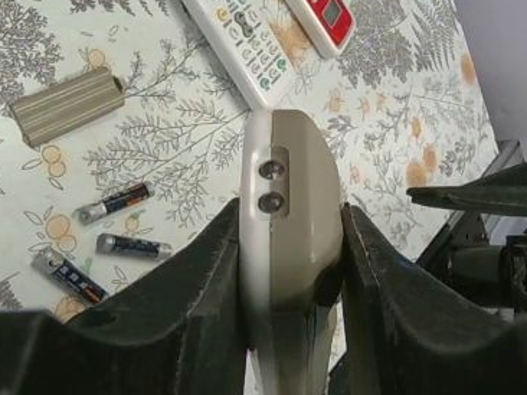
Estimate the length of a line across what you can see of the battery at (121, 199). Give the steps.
Actual size ≈ 4.2 cm
Edge pixels: (80, 217), (151, 187)
Apparent size = sqrt((151 - 80)^2 + (217 - 187)^2) = 77 px
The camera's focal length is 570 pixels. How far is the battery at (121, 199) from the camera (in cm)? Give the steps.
Distance from the camera = focal length * actual size / apparent size = 570 * 4.2 / 77 = 31.1 cm
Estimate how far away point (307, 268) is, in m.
0.108
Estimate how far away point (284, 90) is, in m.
0.399
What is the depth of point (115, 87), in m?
0.309
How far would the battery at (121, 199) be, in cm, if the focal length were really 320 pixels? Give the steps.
Distance from the camera = focal length * actual size / apparent size = 320 * 4.2 / 77 = 17.5 cm
